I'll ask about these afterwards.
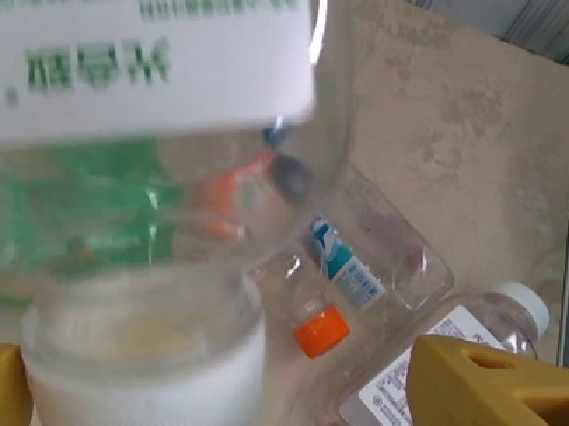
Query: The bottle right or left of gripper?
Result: Right.
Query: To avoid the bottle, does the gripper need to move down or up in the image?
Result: Up.
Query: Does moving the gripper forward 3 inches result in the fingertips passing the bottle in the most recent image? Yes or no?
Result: No.
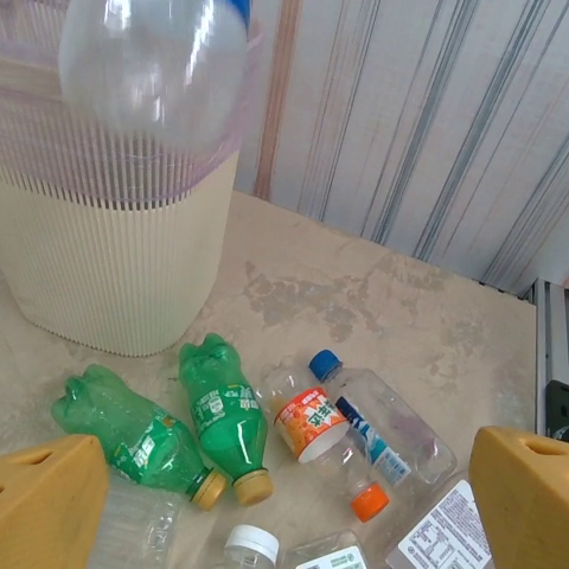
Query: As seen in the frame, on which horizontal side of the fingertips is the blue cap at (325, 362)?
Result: Right.
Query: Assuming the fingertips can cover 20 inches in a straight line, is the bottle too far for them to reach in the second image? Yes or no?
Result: No.
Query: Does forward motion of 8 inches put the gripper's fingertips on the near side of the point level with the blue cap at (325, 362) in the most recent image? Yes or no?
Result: Yes.
